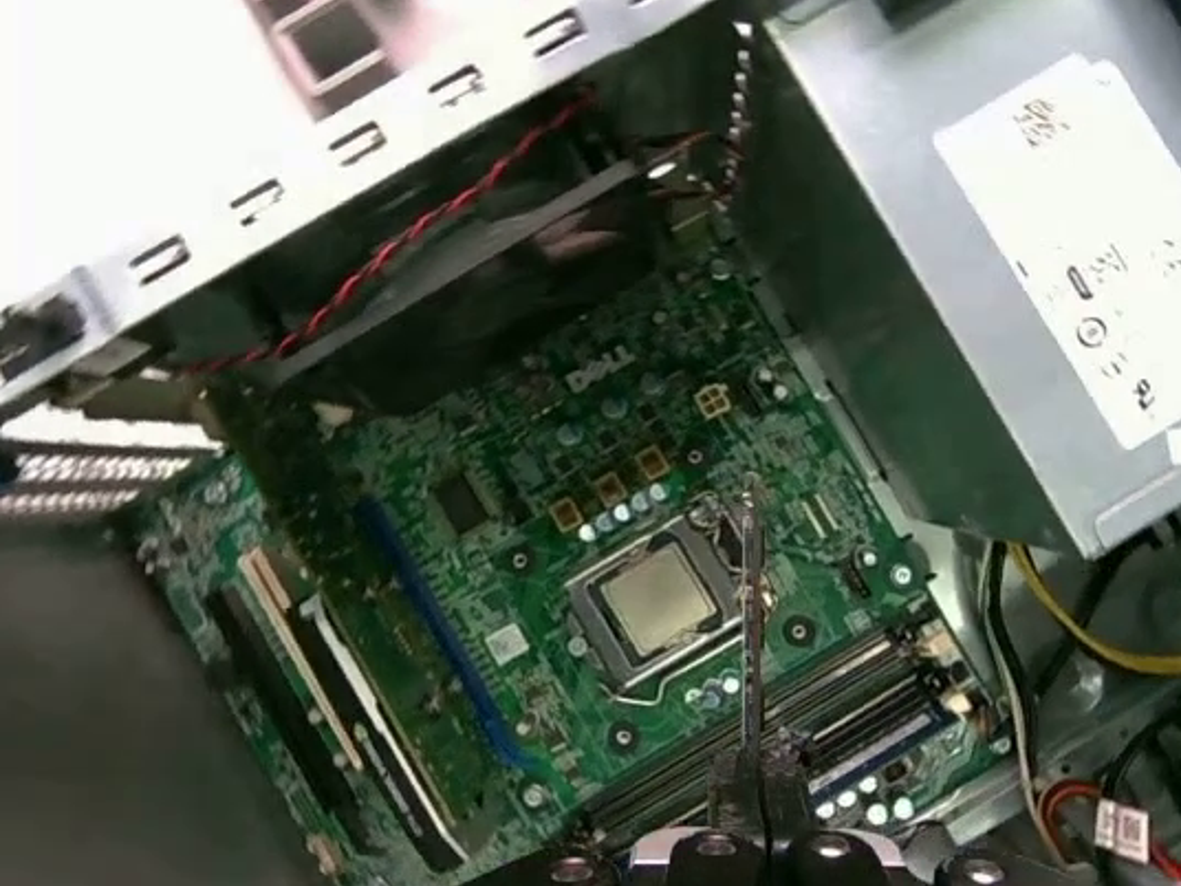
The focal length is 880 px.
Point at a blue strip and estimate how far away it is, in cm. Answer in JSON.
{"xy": [369, 510], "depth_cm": 31.7}
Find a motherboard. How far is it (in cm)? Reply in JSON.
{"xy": [457, 613], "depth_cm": 32.3}
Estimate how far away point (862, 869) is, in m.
0.110
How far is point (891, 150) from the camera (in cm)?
18.7
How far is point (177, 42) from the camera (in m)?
0.340
